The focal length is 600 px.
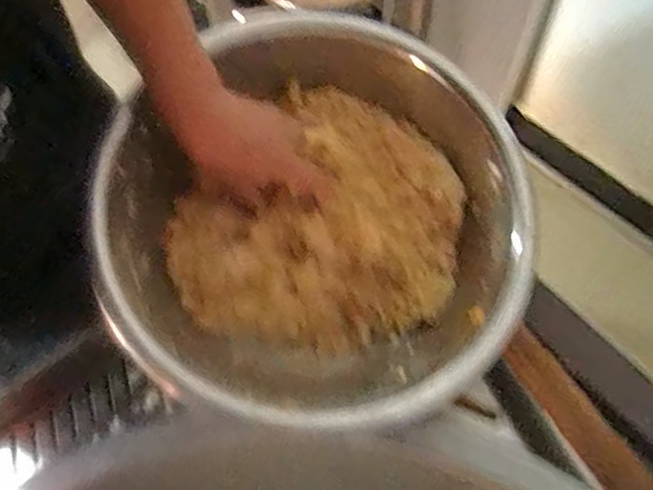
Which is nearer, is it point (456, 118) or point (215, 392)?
point (215, 392)

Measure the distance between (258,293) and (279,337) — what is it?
0.04 metres

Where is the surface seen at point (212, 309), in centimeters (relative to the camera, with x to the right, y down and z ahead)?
(-10.6, 5.9, 55.5)

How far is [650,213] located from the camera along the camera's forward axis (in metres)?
1.38

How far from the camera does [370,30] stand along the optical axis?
1.858 feet

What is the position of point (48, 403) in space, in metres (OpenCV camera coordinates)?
(-0.266, 0.150, 0.573)

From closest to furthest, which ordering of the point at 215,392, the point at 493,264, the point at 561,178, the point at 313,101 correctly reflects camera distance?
1. the point at 215,392
2. the point at 493,264
3. the point at 313,101
4. the point at 561,178

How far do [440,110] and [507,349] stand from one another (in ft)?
0.75

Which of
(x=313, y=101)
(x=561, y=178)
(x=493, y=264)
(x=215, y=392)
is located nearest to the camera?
(x=215, y=392)

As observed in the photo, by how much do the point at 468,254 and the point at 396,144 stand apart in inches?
5.05

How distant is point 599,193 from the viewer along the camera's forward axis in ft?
4.75

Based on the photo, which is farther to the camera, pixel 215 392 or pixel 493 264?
pixel 493 264

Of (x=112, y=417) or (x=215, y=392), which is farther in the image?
(x=112, y=417)

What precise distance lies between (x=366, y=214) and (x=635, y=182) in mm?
1061

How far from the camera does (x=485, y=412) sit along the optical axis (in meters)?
0.57

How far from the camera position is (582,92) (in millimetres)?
1455

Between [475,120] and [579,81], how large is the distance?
1054 mm

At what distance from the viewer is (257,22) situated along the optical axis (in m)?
0.58

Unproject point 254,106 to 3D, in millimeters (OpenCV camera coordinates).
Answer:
(-66, -125, 532)

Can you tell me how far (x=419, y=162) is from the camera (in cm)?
58.3

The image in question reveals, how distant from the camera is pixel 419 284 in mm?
560

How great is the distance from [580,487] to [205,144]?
0.41 metres

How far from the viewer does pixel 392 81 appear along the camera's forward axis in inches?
23.38
